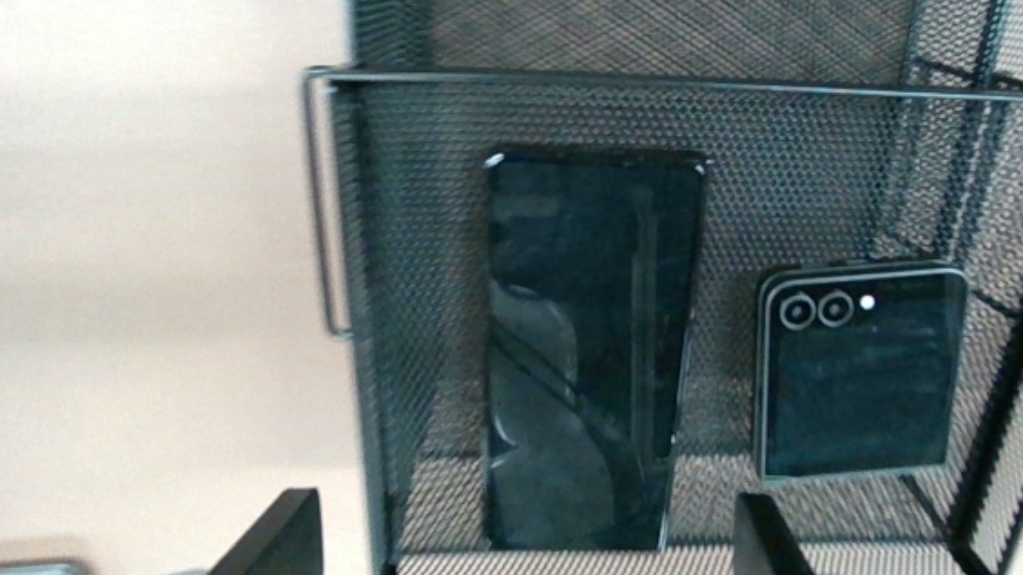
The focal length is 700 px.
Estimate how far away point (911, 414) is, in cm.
25.7
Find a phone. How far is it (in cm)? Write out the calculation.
Location: (857, 361)
Endpoints: (757, 370), (954, 370)
Size in the image = 954 − 757 = 197 px
True size ≈ 7.2 cm
Depth = focal length × true size ÷ size in the image = 700 × 7.2 ÷ 197 = 25.6 cm
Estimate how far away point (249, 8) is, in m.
0.32
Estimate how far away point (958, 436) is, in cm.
29.1
